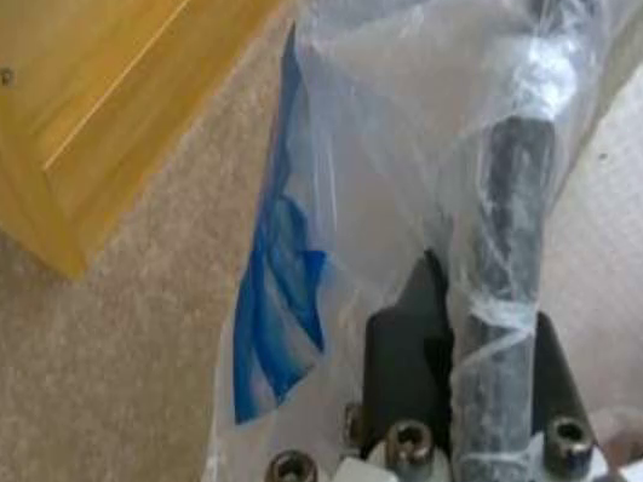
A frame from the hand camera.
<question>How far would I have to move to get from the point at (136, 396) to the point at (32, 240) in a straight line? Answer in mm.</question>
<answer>118 mm.</answer>
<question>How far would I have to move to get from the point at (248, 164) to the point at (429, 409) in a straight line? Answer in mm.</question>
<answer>414 mm.</answer>
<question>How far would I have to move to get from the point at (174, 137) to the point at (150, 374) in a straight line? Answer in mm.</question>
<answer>153 mm.</answer>
